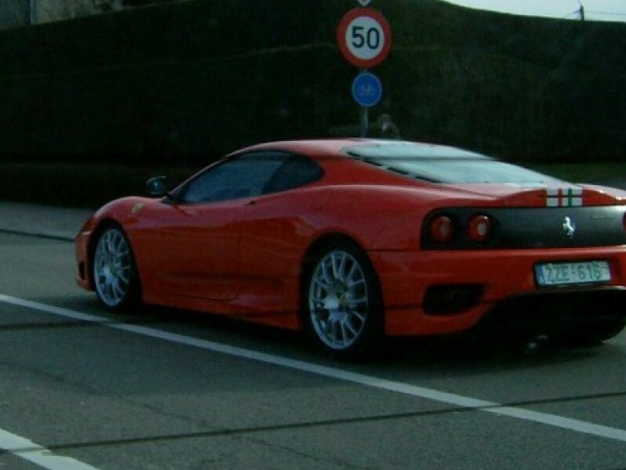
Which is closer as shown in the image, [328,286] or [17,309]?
[328,286]

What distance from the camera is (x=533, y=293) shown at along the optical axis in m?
7.06

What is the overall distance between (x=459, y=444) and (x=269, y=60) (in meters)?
15.6

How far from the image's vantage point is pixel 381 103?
20.3 m

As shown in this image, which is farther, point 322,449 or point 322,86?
point 322,86

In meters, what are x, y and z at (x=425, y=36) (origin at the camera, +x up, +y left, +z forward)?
(3.18, -1.81, 20.96)

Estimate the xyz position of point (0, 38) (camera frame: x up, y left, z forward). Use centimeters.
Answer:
(412, 658, 2759)

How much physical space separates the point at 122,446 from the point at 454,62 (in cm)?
1626

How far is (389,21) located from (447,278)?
1382 cm

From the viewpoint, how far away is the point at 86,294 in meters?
10.7

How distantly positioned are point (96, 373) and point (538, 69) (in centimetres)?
1482

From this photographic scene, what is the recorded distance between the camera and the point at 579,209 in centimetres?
734

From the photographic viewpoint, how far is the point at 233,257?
8144 mm

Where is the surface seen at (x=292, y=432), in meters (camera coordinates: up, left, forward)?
(-0.86, 0.09, 5.77)

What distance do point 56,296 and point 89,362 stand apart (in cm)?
320

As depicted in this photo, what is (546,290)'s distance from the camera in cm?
709

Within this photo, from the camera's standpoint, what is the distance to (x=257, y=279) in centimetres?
795

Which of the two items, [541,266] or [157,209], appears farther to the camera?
[157,209]

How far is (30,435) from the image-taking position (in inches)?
226

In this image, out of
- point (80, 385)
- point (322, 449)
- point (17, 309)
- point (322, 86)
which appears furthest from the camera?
point (322, 86)

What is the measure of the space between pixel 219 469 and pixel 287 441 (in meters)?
0.52

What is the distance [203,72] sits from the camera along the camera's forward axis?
22.0 m

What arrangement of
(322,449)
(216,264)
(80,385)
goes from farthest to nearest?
(216,264) > (80,385) > (322,449)
